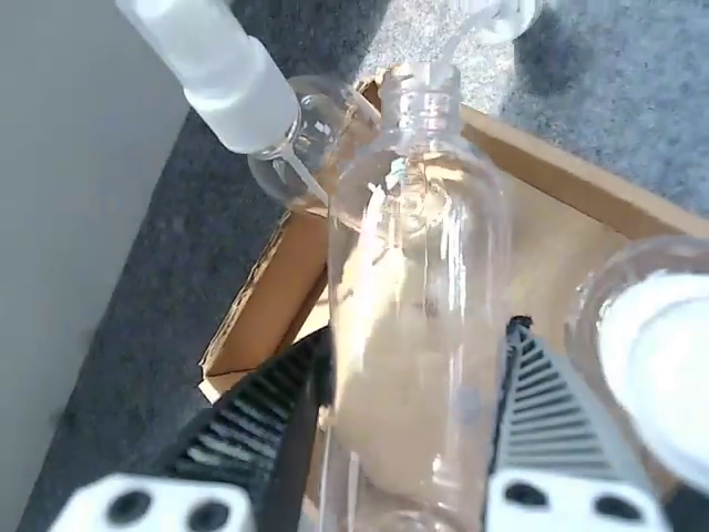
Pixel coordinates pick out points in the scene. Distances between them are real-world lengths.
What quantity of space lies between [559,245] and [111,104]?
23.4cm

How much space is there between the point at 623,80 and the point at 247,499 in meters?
0.191

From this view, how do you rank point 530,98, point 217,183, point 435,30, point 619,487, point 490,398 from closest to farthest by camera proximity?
point 619,487 < point 490,398 < point 530,98 < point 435,30 < point 217,183

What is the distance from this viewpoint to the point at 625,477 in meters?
0.076

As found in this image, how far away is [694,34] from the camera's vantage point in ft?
0.577

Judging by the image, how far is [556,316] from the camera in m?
0.188

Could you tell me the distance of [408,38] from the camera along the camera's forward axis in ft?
0.764

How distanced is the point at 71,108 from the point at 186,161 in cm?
6.5

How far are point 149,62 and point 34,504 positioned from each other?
0.984 feet

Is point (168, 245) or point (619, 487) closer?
point (619, 487)

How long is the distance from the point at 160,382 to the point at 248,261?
0.093m

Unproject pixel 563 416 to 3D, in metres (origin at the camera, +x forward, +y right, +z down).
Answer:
(0.091, 0.038, 0.027)

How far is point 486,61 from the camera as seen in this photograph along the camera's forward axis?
0.213 meters

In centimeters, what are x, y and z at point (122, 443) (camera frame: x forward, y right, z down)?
(30.2, -13.9, 10.7)

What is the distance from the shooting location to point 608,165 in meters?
0.186

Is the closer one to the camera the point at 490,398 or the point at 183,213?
the point at 490,398

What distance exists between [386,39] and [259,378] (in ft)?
0.619

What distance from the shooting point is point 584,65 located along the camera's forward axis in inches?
7.63

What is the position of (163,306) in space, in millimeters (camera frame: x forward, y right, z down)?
(296, -112, 24)

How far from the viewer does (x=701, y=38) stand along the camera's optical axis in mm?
175

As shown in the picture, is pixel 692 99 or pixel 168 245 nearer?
pixel 692 99

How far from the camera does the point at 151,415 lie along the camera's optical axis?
292 mm

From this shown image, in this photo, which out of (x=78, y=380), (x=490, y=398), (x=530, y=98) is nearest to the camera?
(x=490, y=398)
